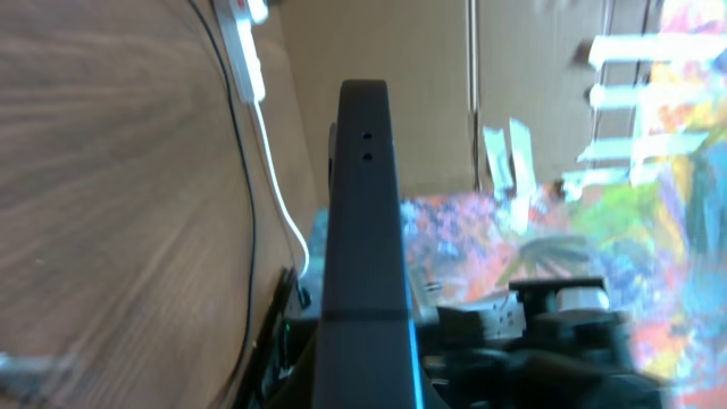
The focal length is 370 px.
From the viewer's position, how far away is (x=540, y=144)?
3.244 ft

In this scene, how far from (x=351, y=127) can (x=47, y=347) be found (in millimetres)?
219

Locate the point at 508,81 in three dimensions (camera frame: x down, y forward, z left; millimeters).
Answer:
(-311, 921, -361)

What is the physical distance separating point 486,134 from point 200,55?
754 millimetres

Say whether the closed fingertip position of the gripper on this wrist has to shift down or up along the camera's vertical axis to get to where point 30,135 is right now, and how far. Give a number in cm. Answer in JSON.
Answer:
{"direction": "up", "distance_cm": 7.3}

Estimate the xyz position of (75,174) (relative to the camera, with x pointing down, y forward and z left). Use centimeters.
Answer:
(-2.0, 23.1, 18.3)

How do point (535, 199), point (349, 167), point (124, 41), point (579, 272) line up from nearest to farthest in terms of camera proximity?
point (349, 167)
point (124, 41)
point (535, 199)
point (579, 272)

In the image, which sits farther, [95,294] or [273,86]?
[273,86]

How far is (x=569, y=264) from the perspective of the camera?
45.32 inches

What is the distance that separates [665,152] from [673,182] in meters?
0.101

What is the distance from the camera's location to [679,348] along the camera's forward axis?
1301 mm

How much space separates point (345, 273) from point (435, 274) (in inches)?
44.55

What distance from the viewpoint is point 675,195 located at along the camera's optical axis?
105.7 centimetres

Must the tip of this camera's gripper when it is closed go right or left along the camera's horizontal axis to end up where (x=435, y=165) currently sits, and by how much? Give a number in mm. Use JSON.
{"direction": "right", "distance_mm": 195}

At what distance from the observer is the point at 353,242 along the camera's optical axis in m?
0.077

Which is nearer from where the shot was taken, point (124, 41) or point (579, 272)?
point (124, 41)

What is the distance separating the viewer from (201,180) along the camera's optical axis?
15.44 inches

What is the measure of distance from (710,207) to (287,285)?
1.239m

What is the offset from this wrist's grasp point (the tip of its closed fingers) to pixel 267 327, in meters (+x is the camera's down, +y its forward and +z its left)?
(0.136, 0.415, 0.133)

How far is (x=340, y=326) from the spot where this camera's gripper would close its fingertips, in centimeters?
3.4

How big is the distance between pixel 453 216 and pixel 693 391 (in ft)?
4.082

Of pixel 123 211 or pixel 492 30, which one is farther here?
pixel 492 30

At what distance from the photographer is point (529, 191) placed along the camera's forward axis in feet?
3.430

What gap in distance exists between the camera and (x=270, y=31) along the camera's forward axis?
0.743 metres

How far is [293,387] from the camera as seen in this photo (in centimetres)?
7.0

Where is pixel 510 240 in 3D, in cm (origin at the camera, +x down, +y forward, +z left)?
(10.6, 111.3, -44.2)

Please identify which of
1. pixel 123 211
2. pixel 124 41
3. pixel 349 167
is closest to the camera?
pixel 349 167
